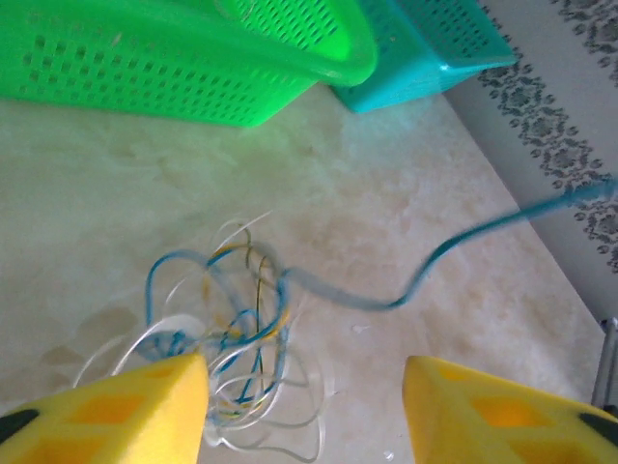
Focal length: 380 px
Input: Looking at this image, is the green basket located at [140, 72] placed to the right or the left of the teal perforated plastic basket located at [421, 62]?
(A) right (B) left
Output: (B)
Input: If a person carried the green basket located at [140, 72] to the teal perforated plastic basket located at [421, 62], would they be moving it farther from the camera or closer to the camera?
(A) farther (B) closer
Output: (A)
